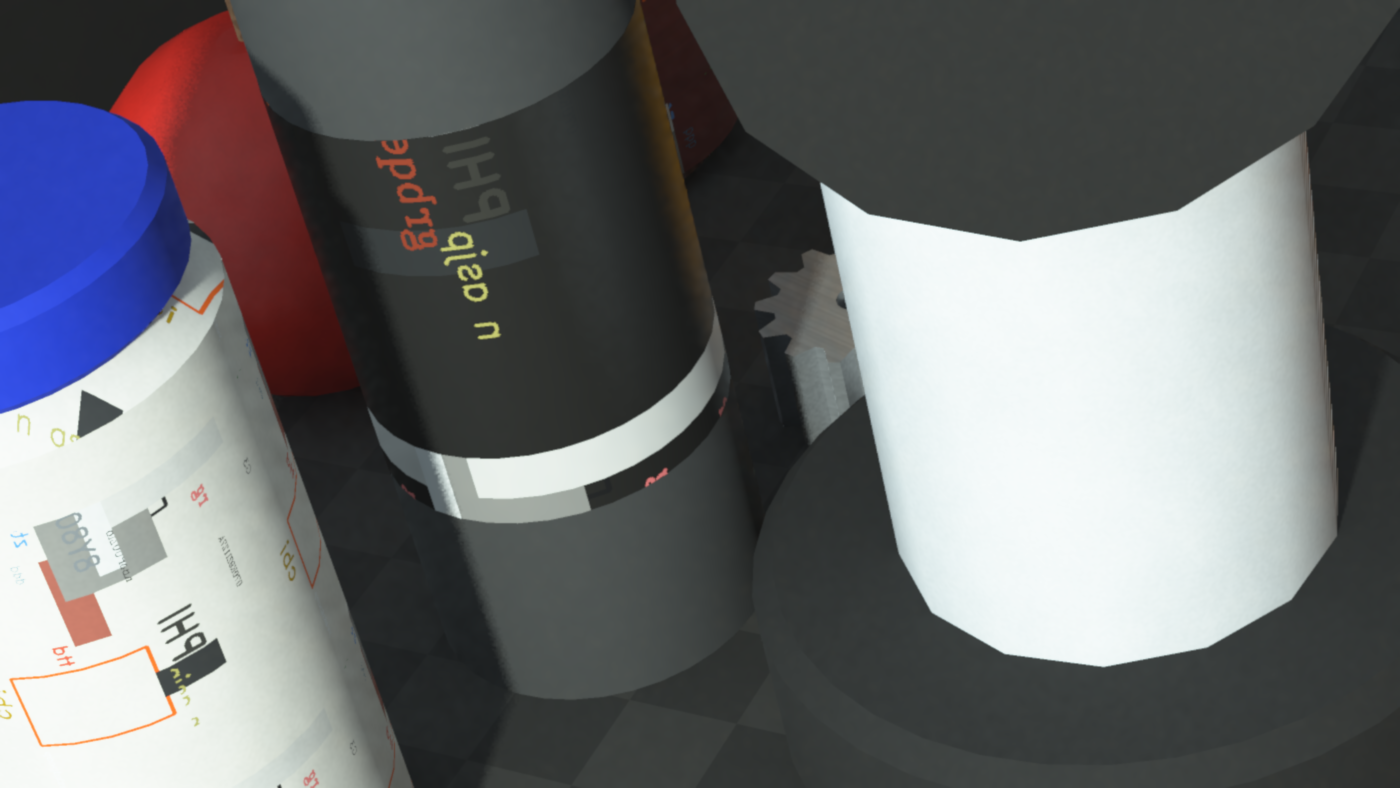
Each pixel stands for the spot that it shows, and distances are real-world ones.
(1) How far would I have to move to get from the point at (411, 691) to the point at (326, 617) in a straight line?
Solution: approximately 85 mm
(2) Say whether the point at (411, 691) is located less than 1000 mm from the camera that shot this. Return a boolean.
Solution: true
(3) Could you estimate how far the point at (364, 466) is from the camera?
Solution: approximately 580 mm
(4) Distance of the point at (326, 617) from the lens?
Solution: approximately 445 mm
